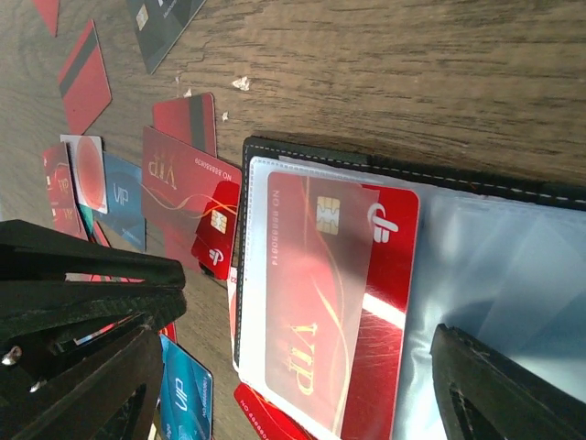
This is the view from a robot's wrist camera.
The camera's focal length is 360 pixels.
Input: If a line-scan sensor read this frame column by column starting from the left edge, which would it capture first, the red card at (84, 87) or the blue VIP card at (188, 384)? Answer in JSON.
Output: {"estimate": "the red card"}
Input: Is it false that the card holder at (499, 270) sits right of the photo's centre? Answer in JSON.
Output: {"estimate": "no"}
